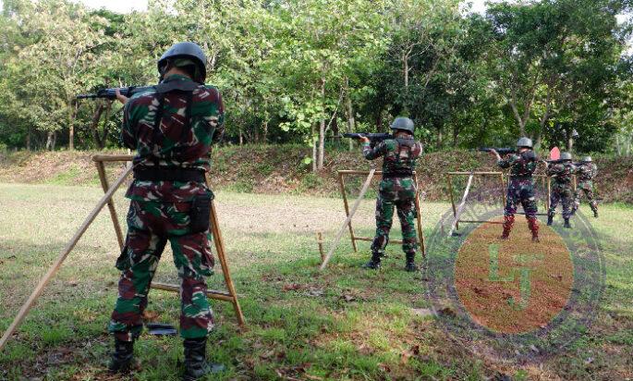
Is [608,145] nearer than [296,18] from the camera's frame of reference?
No

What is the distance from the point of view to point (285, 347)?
15.6 ft

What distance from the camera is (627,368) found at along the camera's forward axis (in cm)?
469

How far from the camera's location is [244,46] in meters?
29.3

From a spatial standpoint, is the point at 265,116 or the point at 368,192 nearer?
the point at 368,192

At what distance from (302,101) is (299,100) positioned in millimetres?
199

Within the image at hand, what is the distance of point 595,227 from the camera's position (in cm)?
1491

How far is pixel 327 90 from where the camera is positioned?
26125 millimetres

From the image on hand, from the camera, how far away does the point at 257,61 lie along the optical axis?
28.6 m

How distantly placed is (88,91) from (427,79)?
23.5 meters

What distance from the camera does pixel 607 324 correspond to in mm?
5953

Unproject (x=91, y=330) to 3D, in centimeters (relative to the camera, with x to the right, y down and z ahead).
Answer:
(-218, 135, 498)

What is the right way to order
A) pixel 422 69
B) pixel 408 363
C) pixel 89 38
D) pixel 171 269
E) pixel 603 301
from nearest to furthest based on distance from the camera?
pixel 408 363 → pixel 603 301 → pixel 171 269 → pixel 422 69 → pixel 89 38

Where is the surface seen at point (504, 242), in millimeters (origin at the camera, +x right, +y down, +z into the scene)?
(3926, 1093, 10781)

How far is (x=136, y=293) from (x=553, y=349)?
13.1 feet

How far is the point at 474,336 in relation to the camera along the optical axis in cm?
530

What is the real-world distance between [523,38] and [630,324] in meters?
22.0

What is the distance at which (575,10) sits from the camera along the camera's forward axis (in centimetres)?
2422

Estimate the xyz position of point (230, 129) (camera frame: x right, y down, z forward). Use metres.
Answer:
(-5.98, -4.21, 35.81)

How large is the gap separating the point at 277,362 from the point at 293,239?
702cm

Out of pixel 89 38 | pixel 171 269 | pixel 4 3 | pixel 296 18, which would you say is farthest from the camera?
pixel 4 3

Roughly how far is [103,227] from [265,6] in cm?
2608

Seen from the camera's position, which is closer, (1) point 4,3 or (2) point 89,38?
(2) point 89,38
